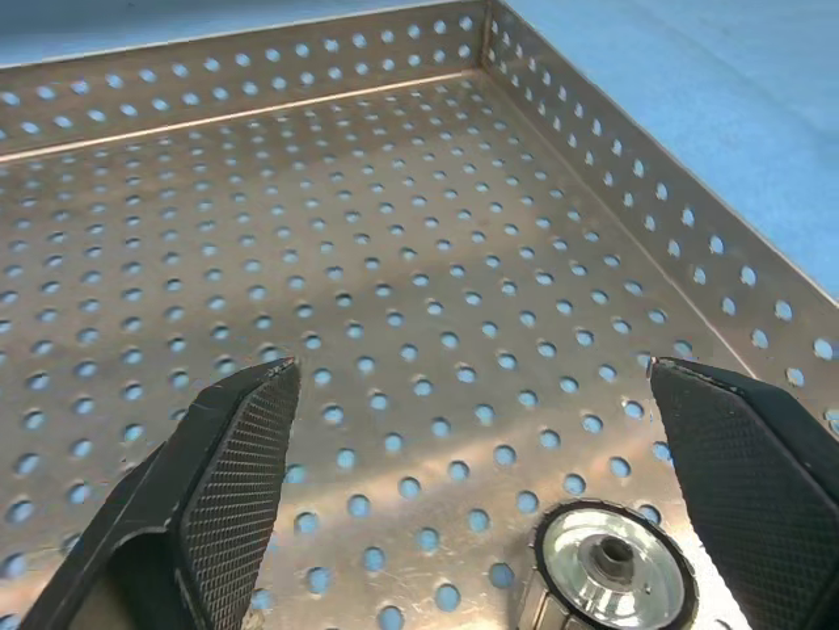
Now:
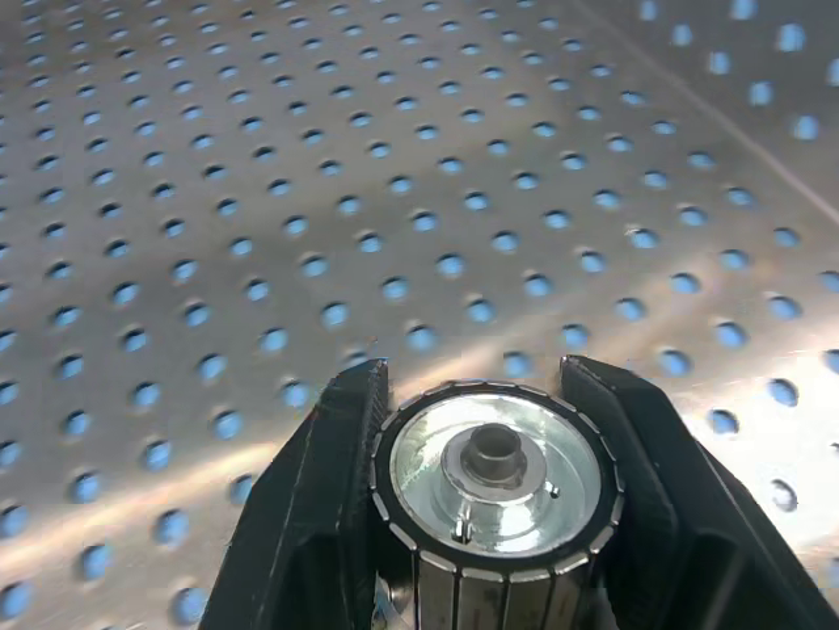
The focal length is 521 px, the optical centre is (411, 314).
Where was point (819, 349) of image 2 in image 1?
hidden
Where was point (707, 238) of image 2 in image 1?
hidden
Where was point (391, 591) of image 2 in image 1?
on the gripper
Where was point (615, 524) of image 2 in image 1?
on the gripper
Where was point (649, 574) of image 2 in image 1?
on the gripper
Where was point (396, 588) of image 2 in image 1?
on the gripper
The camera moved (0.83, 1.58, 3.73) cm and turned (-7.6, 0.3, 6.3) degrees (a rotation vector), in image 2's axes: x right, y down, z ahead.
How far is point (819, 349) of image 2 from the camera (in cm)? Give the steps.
Same point in image 1: hidden, so can't triangulate
Estimated depth ~ 12.7 cm
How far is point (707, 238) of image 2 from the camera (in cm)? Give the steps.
Same point in image 1: hidden, so can't triangulate
Estimated depth ~ 14.6 cm
